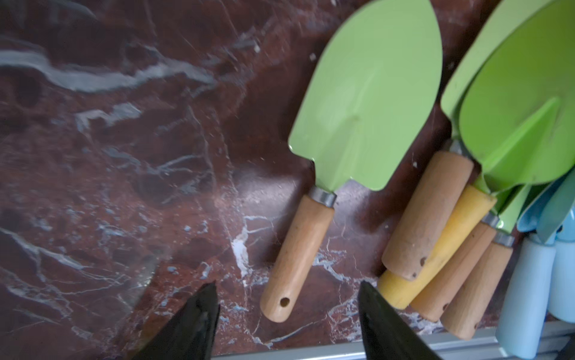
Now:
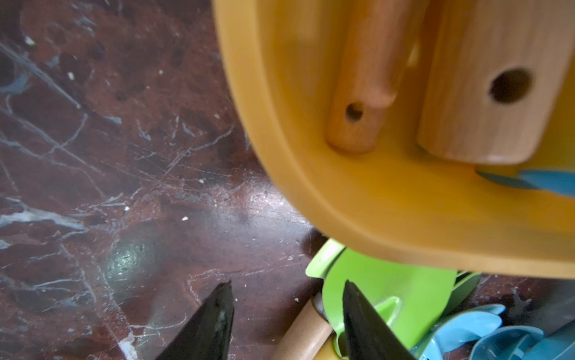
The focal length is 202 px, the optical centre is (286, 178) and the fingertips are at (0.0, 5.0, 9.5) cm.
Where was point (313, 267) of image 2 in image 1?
[447, 99]
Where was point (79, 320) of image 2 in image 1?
[197, 212]
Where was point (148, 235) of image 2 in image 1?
[275, 85]
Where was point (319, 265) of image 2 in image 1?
[454, 94]
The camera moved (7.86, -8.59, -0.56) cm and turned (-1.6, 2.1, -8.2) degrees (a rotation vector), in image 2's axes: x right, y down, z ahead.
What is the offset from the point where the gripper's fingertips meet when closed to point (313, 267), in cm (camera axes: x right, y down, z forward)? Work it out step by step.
Match in image 1: (447, 99)
Lens distortion: small
With the camera's turn undone = (447, 99) rotated by (1.6, -2.1, 8.2) degrees = (446, 118)
Disparity in y = 118 - 267 = -149 px
Pixels from centre = 118 - 178 = -60 px
Depth = (focal length * move down - pixels from centre * move ahead) / disparity = (202 * (-8.59) - (-60) * (-0.56)) / (-149) = (-1735.18 - 33.6) / (-149) = -1768.78 / (-149) = 11.9 cm
Right of the camera ≈ 1.6 cm
Down from the camera ≈ 4.9 cm
Offset = (right, down, depth) - fingertips = (1.6, 4.9, 11.9) - (0.0, 5.0, 9.5) = (1.6, -0.1, 2.4) cm
Would closing now pinch that exact spot? no
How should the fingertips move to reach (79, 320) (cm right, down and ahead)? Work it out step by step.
Match in image 1: (197, 212)
Lens distortion: small
With the camera's turn undone = (197, 212) rotated by (1.6, -2.1, 8.2) degrees = (185, 193)
Disparity in y = 193 - 320 = -127 px
Pixels from centre = 193 - 178 = 15 px
Depth = (focal length * move down - pixels from centre * move ahead) / disparity = (202 * (-8.59) - 15 * (-0.56)) / (-127) = (-1735.18 - (-8.4)) / (-127) = -1726.78 / (-127) = 13.6 cm
Right of the camera ≈ -14.0 cm
Down from the camera ≈ 9.0 cm
Offset = (right, down, depth) - fingertips = (-14.0, 9.0, 13.6) - (0.0, 5.0, 9.5) = (-14.0, 4.0, 4.1) cm
Would closing now pinch that exact spot? no
